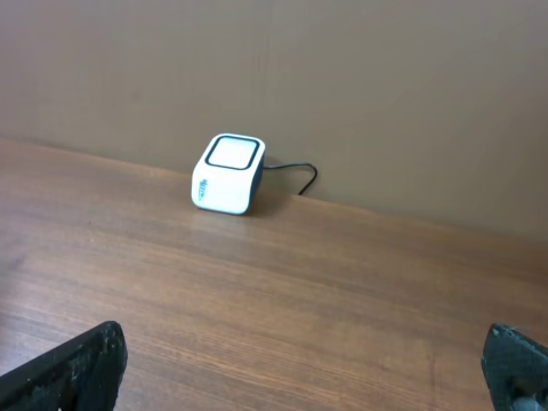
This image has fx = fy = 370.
Question: Please determine how far apart the spot at pixel (x=419, y=71) and the spot at pixel (x=353, y=21) are. Answer in meters.
Answer: Roughly 0.124 metres.

Question: I'd like to know which is nearer the camera: the spot at pixel (x=264, y=203) or the spot at pixel (x=454, y=263).
Answer: The spot at pixel (x=454, y=263).

Question: What distance is there between the spot at pixel (x=284, y=312) and the spot at pixel (x=454, y=263) in meters?
Answer: Roughly 0.263 metres.

Question: Can you see whether the spot at pixel (x=284, y=312) or the spot at pixel (x=314, y=23) is farther from the camera?
Answer: The spot at pixel (x=314, y=23).

Question: I want to know how far the spot at pixel (x=280, y=70) is from the camera. Answer in meters.
Answer: Roughly 0.598 metres.

